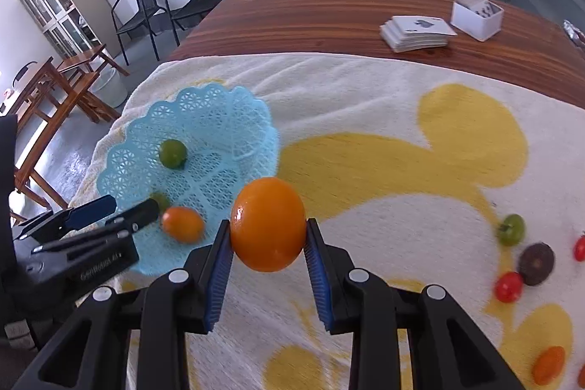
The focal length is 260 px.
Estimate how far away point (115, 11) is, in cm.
239.2
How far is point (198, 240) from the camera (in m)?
0.231
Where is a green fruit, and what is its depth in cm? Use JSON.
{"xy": [172, 153], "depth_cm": 28.1}
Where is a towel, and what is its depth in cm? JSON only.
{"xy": [398, 118], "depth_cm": 25.7}
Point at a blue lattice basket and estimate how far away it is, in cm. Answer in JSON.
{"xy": [225, 118], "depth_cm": 29.5}
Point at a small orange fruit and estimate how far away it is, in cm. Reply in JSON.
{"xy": [183, 223], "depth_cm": 22.3}
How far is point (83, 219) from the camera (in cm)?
18.0
